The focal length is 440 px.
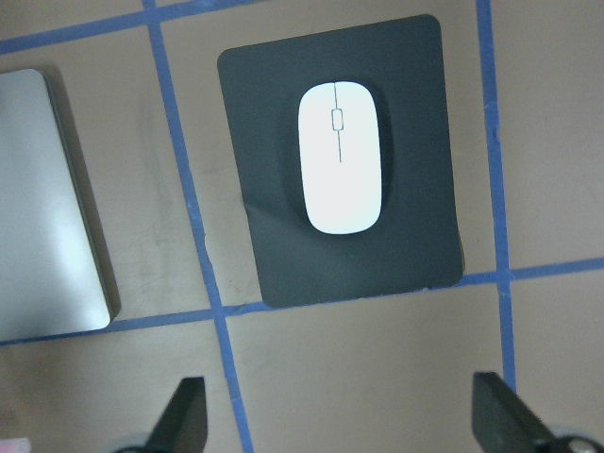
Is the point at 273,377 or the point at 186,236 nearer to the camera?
the point at 186,236

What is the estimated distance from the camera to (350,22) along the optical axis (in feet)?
1.150

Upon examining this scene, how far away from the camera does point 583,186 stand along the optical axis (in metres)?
0.376

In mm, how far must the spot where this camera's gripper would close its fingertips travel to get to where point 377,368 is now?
283

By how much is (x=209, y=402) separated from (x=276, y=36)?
35.1cm

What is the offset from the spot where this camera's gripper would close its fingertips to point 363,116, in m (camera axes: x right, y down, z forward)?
(0.035, -0.144, 0.183)

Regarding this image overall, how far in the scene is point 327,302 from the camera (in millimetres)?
402

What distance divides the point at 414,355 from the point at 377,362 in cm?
3.7

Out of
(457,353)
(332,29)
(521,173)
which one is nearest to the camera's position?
(332,29)

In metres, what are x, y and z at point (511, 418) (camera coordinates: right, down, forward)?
(0.055, 0.051, 0.117)

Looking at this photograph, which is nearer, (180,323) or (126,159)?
(126,159)

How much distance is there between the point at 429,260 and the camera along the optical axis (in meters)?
0.390

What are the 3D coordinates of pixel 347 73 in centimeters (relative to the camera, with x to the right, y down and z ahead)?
(3.5, -12.4, 35.5)

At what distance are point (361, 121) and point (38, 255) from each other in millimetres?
318

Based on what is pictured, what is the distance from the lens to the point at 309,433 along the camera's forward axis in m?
0.445

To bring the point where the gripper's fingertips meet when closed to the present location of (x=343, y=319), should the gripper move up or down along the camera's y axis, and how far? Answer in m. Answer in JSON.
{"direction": "down", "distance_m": 0.031}

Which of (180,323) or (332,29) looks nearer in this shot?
(332,29)

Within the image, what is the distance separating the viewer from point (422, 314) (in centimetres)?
41.0

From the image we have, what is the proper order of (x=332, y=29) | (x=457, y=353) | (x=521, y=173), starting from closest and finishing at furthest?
(x=332, y=29), (x=521, y=173), (x=457, y=353)

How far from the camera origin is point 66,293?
412mm

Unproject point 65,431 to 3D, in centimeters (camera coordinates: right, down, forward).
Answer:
(-24.7, 21.2, 45.1)

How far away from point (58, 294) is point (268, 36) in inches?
11.99

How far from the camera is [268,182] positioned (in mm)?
378

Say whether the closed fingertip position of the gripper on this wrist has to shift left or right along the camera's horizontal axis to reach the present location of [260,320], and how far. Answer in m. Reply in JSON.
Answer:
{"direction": "left", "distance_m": 0.053}

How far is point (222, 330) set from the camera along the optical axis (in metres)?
0.420

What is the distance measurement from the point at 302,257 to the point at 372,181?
3.74 inches

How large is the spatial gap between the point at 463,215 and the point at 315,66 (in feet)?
0.587
